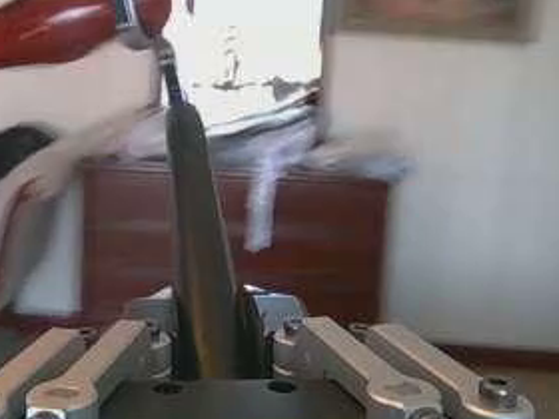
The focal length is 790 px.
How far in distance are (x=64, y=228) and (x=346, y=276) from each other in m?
1.258

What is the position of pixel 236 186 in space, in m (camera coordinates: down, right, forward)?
(-0.088, -0.162, 2.927)

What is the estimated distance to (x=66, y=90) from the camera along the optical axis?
10.739ft

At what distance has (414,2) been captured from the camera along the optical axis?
3.274 meters

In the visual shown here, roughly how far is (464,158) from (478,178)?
0.341 feet

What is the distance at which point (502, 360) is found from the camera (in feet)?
11.820

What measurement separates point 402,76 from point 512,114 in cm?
48.0

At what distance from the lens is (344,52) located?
3.308 m

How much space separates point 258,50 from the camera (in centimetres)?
325.3

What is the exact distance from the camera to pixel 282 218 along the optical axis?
2.974 meters

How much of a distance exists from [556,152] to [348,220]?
104.2 centimetres

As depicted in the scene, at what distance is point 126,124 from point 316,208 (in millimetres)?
776

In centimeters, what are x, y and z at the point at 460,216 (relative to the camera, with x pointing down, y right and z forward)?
(2.0, 75.2, 348.6)

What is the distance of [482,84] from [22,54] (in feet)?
10.666

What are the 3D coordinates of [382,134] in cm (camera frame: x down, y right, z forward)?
(-32.2, 42.5, 339.5)

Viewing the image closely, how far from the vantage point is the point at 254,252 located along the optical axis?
9.827 feet

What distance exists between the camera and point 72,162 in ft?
9.371

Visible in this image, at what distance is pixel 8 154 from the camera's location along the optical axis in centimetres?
298.1
